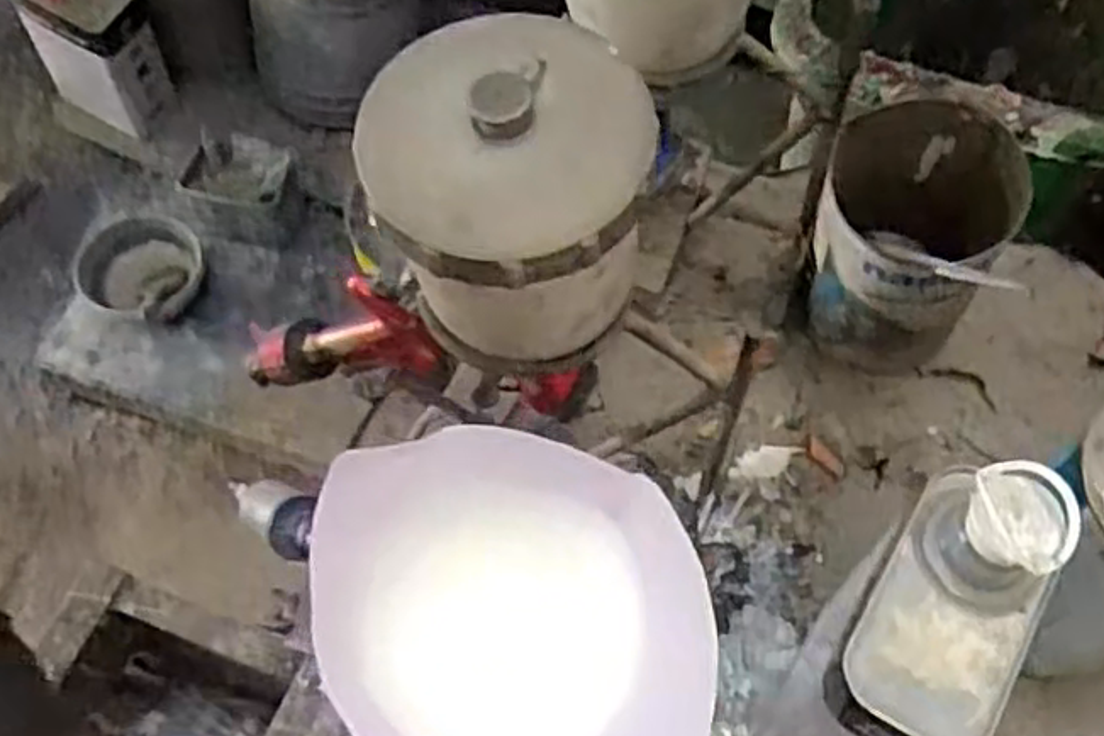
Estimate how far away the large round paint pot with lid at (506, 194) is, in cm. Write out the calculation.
Opposite edges: (506, 13), (506, 374)
Actual size ≈ 13.4 cm
Size in pixels = 374 − 13 = 361 px
Focal length ≈ 1050 px
Depth = focal length × actual size ÷ size in pixels = 1050 × 13.4 ÷ 361 = 39.0 cm
